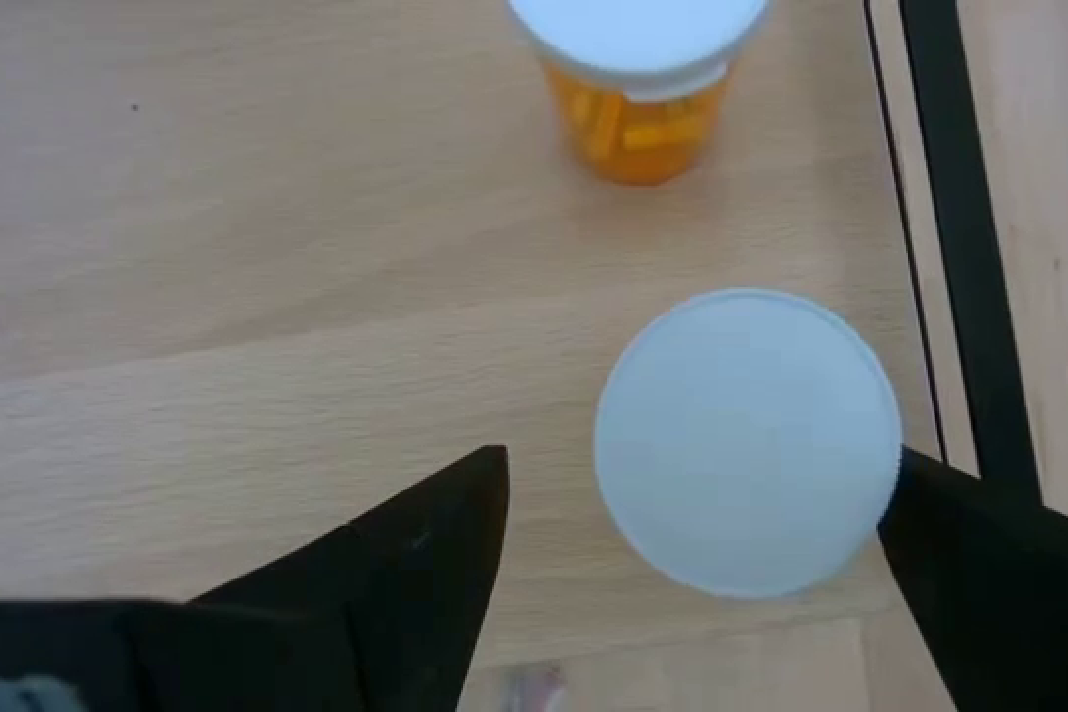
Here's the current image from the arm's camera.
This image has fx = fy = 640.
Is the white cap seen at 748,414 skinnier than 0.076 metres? Yes.
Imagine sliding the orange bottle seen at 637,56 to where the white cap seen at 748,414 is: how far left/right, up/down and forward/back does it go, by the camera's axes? 0.015 metres to the right; 0.052 metres down; 0.005 metres back.
